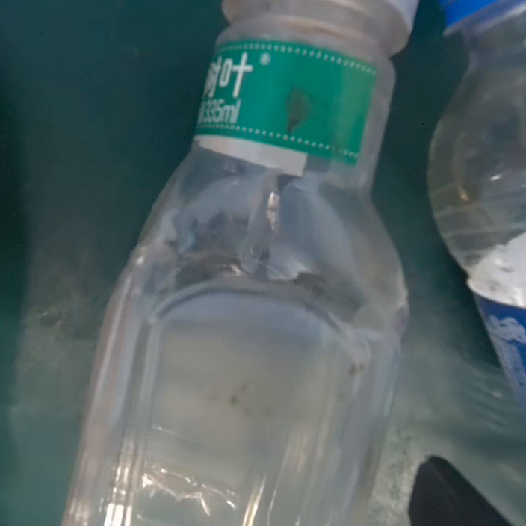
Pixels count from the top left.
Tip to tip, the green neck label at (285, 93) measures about 33 mm.
